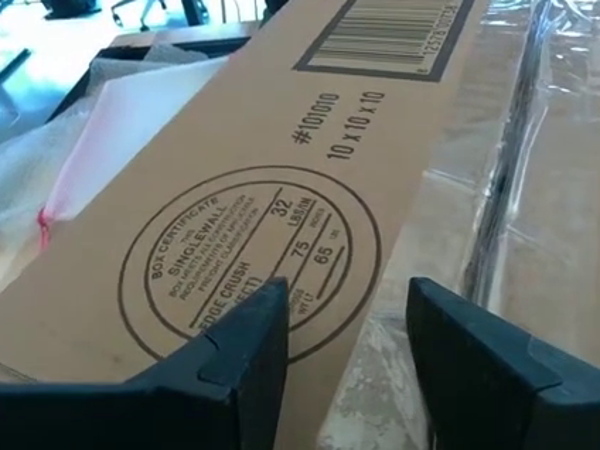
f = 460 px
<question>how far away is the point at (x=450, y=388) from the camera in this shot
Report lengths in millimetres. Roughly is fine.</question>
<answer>76 millimeters</answer>
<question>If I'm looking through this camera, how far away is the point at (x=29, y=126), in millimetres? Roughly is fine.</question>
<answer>2302 millimeters</answer>
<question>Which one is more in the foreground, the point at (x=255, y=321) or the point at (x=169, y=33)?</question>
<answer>the point at (x=255, y=321)</answer>
